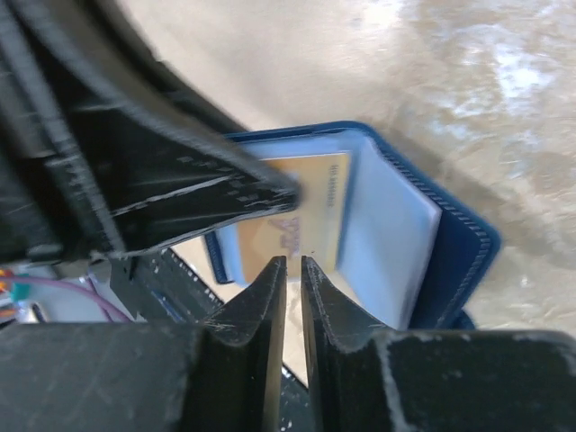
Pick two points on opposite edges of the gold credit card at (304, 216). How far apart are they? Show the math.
Actual span ≈ 5.0 cm
Edge pixels: (239, 222), (342, 213)
Apparent span = √((342 - 239)² + (222 - 213)²) = 103 px
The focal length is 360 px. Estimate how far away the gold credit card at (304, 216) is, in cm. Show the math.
Depth = focal length × actual span / apparent span = 360 × 5.0 / 103 = 17.5 cm
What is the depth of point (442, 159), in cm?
17.6
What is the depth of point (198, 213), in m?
0.15
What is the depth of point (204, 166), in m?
0.14
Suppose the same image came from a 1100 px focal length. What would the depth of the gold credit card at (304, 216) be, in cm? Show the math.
Depth = focal length × actual span / apparent span = 1100 × 5.0 / 103 = 53.4 cm
